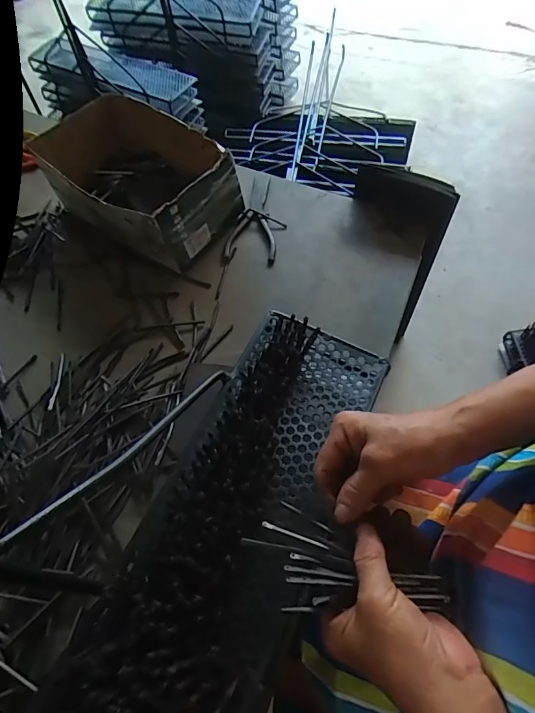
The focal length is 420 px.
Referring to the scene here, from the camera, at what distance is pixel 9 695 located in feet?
1.191

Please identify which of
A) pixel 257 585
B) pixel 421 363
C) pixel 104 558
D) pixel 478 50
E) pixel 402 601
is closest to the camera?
pixel 402 601

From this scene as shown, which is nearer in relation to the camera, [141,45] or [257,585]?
[257,585]

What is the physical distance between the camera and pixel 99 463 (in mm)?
460

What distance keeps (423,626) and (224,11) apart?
1.877 meters

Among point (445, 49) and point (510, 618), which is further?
point (445, 49)

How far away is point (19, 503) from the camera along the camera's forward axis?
0.449 m

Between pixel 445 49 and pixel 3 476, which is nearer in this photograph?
pixel 3 476

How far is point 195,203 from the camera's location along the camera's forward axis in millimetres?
574

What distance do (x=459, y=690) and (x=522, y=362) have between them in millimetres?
998

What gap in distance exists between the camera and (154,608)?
30.7cm

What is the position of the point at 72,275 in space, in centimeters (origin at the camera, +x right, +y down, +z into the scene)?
(-30.4, -12.6, 64.7)

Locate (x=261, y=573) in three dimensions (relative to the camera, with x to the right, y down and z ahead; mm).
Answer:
(-5, 180, 344)

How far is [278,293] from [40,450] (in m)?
0.362

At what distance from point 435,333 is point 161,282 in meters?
0.889

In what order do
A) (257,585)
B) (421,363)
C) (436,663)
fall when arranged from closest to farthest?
(436,663)
(257,585)
(421,363)

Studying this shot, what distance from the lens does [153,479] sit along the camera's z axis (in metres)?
0.462

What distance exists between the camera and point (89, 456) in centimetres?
46.7

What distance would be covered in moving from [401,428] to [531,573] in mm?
121

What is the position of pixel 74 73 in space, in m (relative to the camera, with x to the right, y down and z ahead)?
(-0.703, -1.033, 1.516)

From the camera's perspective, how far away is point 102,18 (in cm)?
160.7

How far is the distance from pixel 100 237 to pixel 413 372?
0.848 m

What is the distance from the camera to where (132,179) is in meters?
0.722
